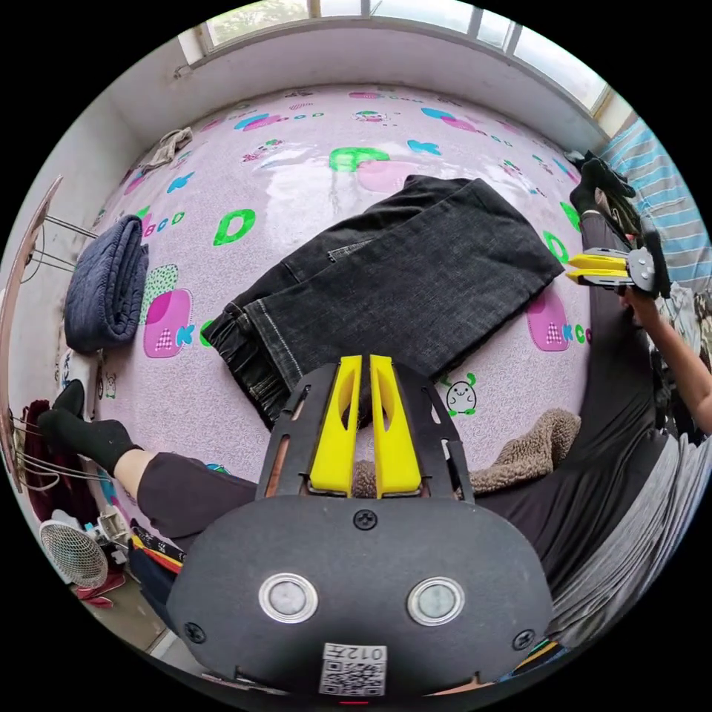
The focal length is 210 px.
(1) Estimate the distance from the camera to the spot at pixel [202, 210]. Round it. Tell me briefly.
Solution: Maybe 0.26 m.
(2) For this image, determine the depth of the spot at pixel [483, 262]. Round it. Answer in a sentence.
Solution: It's 0.23 m away.
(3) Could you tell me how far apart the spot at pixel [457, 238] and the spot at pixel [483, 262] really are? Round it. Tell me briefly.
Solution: Roughly 0.05 m in a straight line.
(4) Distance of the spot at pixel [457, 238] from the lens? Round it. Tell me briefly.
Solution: Around 0.23 m.
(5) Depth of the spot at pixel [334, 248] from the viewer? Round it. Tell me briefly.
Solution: Approximately 0.22 m.
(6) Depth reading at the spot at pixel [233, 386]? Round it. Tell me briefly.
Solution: About 0.22 m.
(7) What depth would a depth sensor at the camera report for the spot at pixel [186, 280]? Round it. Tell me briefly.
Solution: Estimated at 0.24 m.
